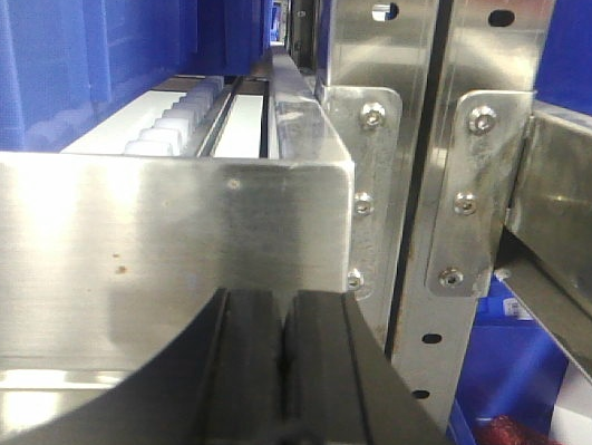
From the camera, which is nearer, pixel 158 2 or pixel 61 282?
pixel 61 282

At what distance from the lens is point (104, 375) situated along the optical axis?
7.10 inches

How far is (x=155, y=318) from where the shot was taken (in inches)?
6.89

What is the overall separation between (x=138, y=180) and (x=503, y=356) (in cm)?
86.4

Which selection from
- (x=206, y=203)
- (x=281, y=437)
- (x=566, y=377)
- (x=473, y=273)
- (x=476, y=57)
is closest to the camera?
(x=281, y=437)

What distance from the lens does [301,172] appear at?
0.540ft

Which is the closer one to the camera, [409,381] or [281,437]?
[281,437]

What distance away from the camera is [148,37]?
16.16 inches

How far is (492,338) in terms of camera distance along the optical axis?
0.908 metres

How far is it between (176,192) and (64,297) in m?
0.050

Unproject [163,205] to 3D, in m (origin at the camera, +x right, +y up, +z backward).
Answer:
(-0.040, 0.005, -0.164)

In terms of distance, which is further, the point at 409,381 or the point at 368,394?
the point at 409,381

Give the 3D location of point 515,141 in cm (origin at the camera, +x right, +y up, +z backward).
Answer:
(11.4, 4.2, -29.1)

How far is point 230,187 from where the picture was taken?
16.3 cm

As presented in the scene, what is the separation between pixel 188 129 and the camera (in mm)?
370

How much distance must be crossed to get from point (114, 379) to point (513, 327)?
827 millimetres

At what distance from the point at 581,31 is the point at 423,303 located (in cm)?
21.9

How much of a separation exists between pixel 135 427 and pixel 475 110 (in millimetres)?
252

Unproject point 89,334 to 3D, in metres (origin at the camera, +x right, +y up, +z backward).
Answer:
(-0.066, -0.036, -0.176)

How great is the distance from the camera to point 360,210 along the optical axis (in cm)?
30.9

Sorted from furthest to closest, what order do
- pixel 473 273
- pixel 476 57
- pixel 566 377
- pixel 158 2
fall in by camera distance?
pixel 566 377 > pixel 158 2 > pixel 473 273 > pixel 476 57

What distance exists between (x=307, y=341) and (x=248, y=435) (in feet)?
0.079

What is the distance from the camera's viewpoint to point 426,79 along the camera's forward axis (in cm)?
26.8
